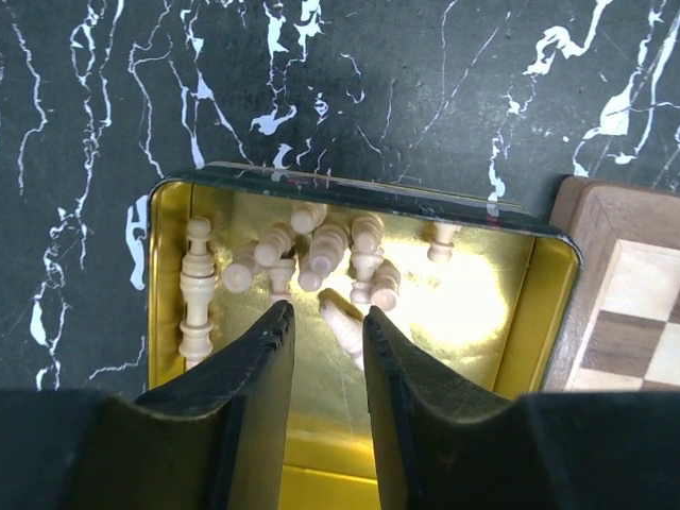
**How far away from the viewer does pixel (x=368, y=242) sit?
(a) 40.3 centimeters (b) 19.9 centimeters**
b

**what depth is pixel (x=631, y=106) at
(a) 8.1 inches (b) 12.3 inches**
a

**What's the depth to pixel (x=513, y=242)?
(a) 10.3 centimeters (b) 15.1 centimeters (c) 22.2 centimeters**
c

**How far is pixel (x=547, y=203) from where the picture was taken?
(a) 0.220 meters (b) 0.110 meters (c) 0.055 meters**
a

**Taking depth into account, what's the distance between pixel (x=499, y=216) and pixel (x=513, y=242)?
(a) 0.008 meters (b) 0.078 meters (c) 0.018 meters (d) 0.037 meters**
d

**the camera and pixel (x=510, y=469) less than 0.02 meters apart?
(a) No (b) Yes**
a

